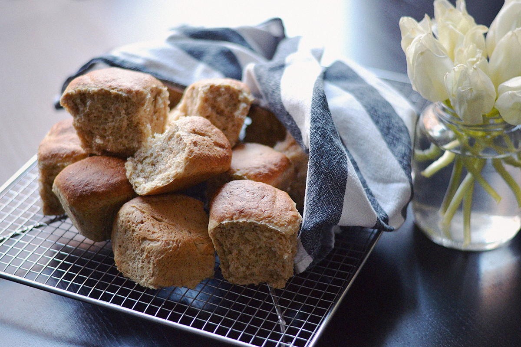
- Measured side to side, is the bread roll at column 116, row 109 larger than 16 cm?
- No
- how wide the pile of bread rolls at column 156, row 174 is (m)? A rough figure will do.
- 0.19 m
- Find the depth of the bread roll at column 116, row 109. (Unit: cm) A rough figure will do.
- 56 cm
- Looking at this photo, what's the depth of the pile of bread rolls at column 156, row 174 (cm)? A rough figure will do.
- 55 cm
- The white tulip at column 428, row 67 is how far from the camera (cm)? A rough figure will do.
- 52 cm
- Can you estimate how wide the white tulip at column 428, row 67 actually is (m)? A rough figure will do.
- 0.03 m
